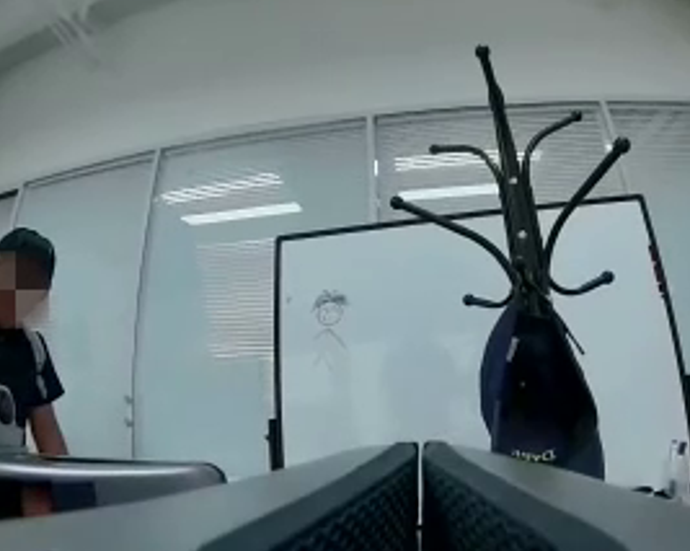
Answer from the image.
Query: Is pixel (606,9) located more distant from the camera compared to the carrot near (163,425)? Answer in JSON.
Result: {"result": null}
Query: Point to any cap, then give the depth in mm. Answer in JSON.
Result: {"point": [541, 399], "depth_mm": 452}
